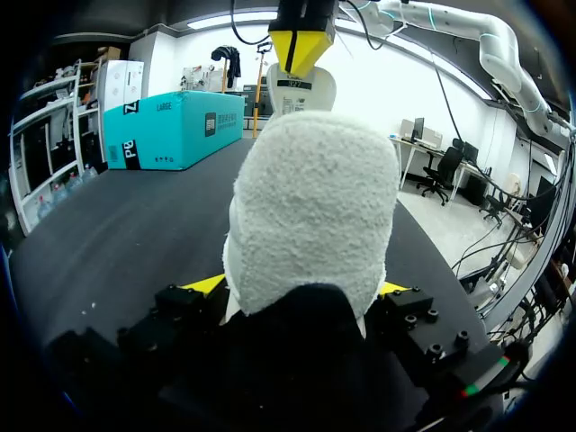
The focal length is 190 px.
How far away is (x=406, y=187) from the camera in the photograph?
111.98 inches

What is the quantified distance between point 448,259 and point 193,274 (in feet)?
6.543

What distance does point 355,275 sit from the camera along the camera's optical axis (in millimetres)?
65

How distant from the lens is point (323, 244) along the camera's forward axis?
0.203ft

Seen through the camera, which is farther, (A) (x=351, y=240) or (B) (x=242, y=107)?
(B) (x=242, y=107)

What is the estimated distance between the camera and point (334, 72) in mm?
2382

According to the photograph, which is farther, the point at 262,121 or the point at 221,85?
the point at 262,121

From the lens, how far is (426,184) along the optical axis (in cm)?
285.7

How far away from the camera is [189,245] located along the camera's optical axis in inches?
6.16

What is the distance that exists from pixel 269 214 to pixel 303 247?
16 millimetres

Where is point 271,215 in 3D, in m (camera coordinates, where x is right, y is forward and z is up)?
(-0.008, 0.061, -0.002)

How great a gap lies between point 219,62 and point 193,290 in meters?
3.620

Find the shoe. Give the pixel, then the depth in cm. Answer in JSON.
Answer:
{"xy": [310, 208], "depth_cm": 6.0}

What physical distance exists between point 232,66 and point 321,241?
2.757m

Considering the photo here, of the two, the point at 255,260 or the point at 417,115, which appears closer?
the point at 255,260

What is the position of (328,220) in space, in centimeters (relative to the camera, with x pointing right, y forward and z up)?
(1.1, 6.0, -0.3)

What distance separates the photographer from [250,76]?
91.79 inches

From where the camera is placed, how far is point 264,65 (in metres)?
1.820
